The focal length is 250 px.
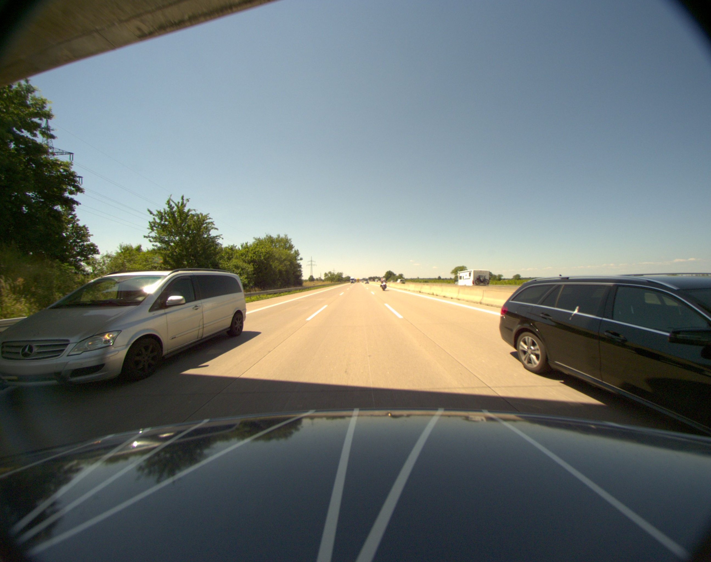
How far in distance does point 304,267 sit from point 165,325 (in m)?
59.5

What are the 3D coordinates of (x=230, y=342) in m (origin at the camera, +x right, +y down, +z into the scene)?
(-3.62, 1.67, 7.12)

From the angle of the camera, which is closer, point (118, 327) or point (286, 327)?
point (118, 327)

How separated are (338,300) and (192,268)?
738 inches

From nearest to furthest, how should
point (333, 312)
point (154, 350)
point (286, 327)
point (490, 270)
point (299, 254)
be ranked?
point (154, 350) → point (286, 327) → point (333, 312) → point (490, 270) → point (299, 254)

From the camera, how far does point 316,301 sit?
67.5ft

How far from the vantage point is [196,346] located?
5.50 meters

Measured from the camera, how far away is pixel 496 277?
31.1 meters

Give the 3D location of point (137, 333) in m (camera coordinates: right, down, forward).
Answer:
(-3.60, 0.81, 4.09)

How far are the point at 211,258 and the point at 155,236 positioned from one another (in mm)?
6025

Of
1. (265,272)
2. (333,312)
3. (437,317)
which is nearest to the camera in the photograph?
(437,317)

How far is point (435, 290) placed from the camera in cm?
2305

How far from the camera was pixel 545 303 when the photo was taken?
508 cm

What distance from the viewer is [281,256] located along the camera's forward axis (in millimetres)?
40985

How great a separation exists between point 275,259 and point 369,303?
2832 centimetres

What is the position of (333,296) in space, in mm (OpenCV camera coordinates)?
(-2349, 1324, 25301)

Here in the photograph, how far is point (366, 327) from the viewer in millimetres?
8563

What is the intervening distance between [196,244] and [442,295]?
26.6 metres

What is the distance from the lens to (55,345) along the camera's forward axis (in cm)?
371

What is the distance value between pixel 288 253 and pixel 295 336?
42.2 meters

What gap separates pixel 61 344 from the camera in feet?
12.1

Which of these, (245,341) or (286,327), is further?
(286,327)

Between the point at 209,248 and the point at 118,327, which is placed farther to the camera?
the point at 209,248
